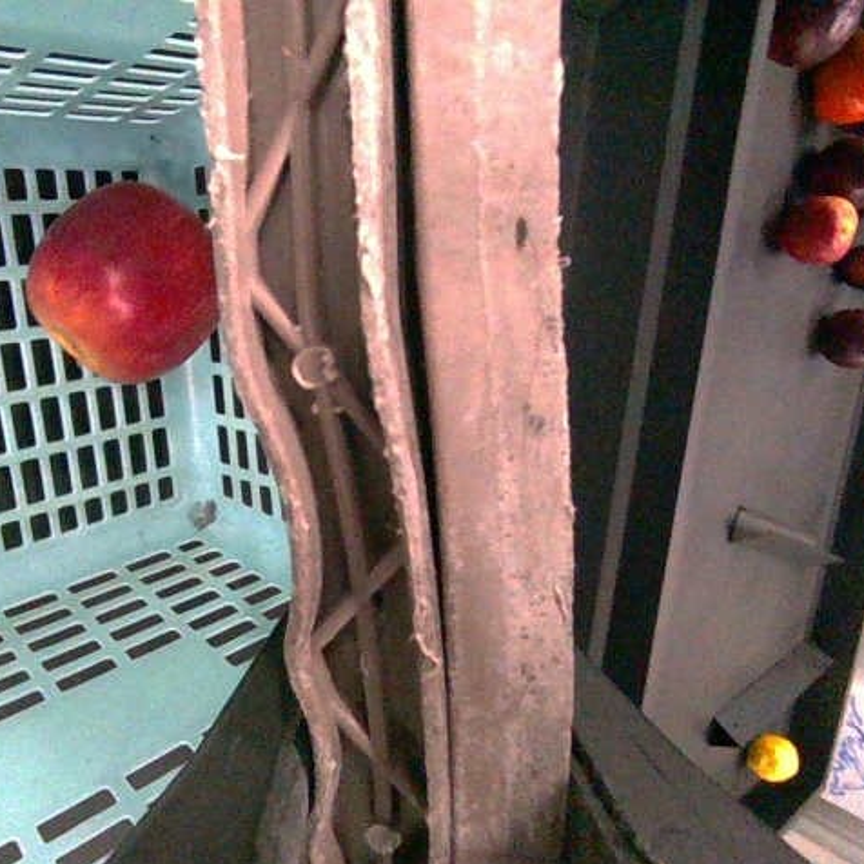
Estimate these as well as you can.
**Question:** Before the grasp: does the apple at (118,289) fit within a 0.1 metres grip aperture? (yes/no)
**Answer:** Yes.

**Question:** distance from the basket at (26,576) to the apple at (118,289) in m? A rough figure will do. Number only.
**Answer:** 0.15

